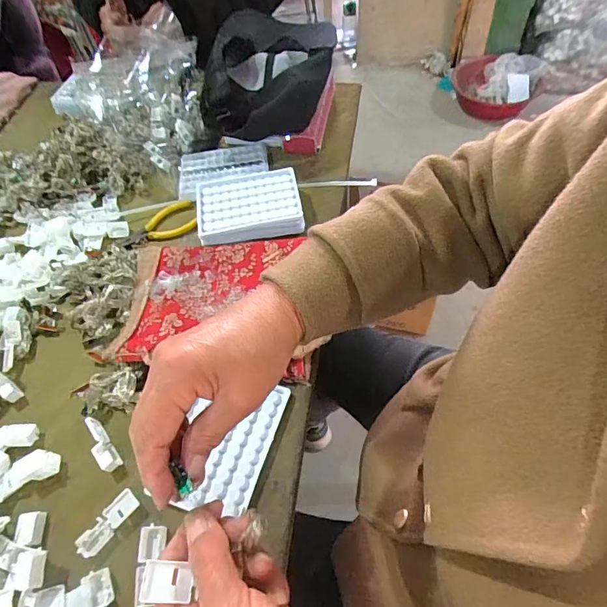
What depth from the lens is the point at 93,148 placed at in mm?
594

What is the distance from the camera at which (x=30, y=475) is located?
37.0cm

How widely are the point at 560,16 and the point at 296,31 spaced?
1396mm

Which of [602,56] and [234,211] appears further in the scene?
[602,56]

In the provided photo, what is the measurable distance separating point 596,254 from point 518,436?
0.304ft

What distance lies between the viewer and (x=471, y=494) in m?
0.22

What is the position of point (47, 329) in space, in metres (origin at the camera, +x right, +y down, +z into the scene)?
(-0.289, 0.029, 0.467)

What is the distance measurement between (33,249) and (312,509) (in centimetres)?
79.0

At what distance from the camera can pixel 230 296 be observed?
462mm

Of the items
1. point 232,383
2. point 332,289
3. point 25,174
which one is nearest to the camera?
point 232,383

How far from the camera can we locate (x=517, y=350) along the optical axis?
206 millimetres

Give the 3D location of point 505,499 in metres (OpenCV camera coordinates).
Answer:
(0.101, 0.098, 0.206)

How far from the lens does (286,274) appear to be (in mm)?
267

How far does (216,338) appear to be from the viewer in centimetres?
24.0

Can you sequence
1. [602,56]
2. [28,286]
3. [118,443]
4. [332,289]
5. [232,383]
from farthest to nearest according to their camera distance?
1. [602,56]
2. [28,286]
3. [118,443]
4. [332,289]
5. [232,383]

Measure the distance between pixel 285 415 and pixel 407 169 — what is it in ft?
4.92

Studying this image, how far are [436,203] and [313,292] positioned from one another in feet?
0.37

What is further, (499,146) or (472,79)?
(472,79)

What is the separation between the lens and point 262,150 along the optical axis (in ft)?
1.94

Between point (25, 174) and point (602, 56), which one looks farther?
point (602, 56)

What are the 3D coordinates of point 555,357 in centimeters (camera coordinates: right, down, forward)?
(11.5, 2.5, 18.9)

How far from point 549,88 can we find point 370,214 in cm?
184.5

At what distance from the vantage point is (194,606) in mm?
222
